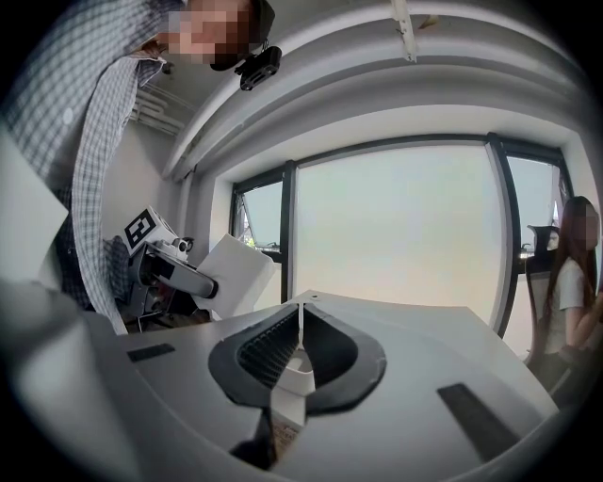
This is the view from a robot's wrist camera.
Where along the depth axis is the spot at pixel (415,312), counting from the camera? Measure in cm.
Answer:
43.0 cm.
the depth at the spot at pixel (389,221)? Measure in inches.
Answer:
32.9 in.
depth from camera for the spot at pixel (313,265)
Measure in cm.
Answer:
111.9 cm.
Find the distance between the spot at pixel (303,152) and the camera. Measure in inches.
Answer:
41.1 in.
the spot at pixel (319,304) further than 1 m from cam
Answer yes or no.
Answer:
No.
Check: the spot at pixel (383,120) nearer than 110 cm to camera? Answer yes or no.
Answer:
Yes.
